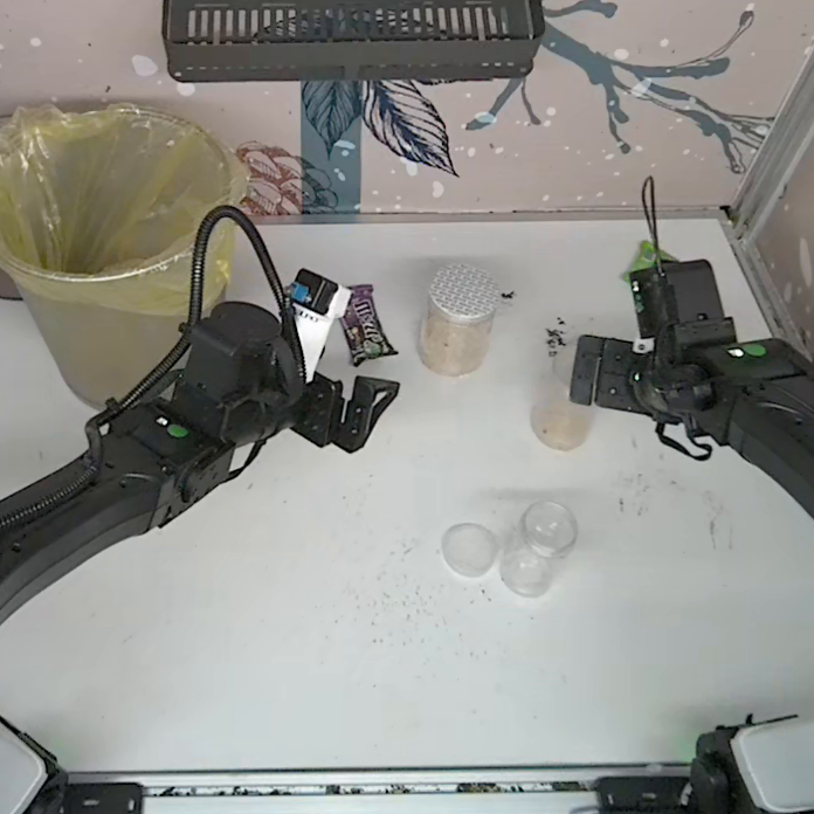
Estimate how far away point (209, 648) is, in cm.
85.9
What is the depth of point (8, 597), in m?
0.484
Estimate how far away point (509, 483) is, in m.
0.974
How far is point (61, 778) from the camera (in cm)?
67.5
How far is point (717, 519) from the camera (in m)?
0.935
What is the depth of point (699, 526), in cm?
93.2
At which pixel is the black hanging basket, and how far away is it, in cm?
(260, 23), 108.4 cm
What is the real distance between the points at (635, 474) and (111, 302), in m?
0.620
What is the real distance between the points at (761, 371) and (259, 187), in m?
0.774
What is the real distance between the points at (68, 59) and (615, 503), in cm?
85.3
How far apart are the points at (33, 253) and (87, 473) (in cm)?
46.1
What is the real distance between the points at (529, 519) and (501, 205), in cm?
57.0
